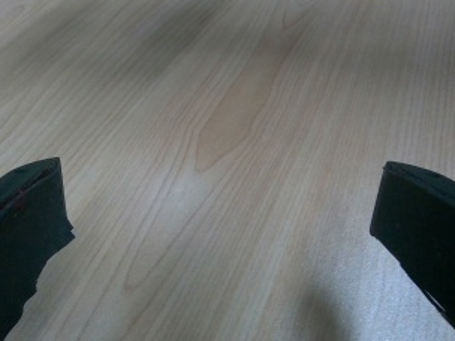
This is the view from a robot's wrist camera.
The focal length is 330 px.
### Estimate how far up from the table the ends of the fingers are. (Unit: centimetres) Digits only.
2.6

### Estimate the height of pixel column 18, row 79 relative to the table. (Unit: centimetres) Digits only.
0.0

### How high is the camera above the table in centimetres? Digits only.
11.9

